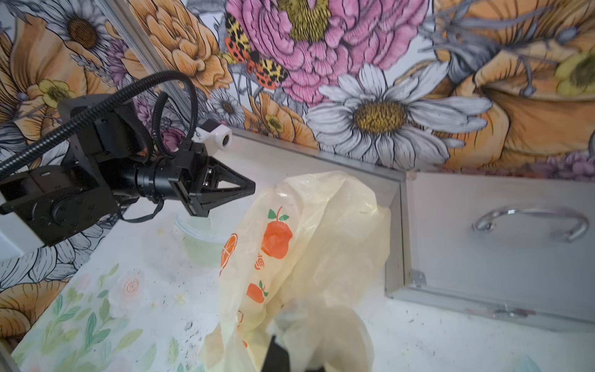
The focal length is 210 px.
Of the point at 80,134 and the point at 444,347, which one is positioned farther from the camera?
the point at 444,347

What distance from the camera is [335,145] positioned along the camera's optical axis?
0.557 m

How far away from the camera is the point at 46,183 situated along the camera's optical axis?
211 millimetres

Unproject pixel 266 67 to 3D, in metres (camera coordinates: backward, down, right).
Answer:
(-0.460, -0.268, -0.054)

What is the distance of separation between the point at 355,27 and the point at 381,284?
1.371 ft

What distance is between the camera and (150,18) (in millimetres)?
503

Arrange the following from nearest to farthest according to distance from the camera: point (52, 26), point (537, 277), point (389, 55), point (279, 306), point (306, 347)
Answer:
point (306, 347) → point (279, 306) → point (537, 277) → point (389, 55) → point (52, 26)

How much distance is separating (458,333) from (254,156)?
574 millimetres

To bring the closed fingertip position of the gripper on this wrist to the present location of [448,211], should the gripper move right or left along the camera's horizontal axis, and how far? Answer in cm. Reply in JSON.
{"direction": "right", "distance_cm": 21.7}

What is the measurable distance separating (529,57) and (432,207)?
0.683 ft

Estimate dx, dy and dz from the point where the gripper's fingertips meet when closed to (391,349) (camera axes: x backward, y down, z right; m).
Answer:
(-0.262, 0.193, 0.173)

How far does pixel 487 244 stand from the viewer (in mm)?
259

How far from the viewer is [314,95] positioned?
459 mm

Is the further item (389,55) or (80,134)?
(389,55)

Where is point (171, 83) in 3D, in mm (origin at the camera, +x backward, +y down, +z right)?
(-657, -337, -378)

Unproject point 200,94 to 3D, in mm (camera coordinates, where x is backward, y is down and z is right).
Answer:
(-663, -305, -288)

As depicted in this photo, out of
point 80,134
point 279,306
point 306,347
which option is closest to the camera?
point 306,347

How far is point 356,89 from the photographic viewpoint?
401mm

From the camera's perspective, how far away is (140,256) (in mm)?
531

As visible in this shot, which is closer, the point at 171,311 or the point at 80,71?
the point at 171,311

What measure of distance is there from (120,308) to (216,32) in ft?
2.024

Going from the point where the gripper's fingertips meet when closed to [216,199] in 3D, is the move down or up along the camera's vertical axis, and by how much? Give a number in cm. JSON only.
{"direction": "up", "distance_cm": 4.7}

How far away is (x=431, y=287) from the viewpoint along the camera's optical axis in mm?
254

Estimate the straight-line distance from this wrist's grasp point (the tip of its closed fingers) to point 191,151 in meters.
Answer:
0.256

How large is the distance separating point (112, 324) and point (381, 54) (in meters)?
0.739

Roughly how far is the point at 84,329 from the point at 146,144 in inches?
19.67

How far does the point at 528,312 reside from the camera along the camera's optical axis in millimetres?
245
